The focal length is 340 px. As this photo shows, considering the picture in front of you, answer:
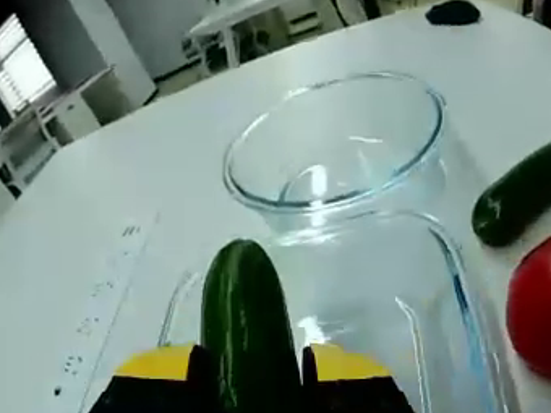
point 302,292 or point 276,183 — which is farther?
point 276,183

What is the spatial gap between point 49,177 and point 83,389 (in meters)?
0.724

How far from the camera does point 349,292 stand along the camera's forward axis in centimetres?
20.7

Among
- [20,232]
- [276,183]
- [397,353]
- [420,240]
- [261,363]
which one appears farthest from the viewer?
[20,232]

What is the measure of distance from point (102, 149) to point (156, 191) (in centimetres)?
36.3

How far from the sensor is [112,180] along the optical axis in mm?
511

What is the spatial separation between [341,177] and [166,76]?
4767mm

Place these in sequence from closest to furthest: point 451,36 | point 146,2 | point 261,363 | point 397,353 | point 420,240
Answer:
point 261,363 < point 397,353 < point 420,240 < point 451,36 < point 146,2

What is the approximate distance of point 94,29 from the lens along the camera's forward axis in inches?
120.93

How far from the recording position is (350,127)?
0.301 metres

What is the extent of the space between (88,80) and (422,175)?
3.614 m

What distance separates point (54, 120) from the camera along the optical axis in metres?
2.253

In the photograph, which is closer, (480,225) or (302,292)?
(480,225)

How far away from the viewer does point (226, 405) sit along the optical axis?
81 mm

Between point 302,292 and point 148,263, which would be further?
point 148,263

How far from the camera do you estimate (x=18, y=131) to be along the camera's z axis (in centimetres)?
186.0

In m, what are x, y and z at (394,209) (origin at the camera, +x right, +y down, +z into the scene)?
(0.088, 0.003, 0.240)

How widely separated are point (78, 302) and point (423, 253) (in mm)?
327

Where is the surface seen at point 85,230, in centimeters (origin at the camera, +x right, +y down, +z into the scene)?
(-26.3, 3.9, 42.1)

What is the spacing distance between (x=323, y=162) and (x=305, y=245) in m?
0.095

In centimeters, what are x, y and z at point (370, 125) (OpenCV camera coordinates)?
(8.3, -6.8, 28.1)

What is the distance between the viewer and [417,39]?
1.452 ft

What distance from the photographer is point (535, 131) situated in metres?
0.223
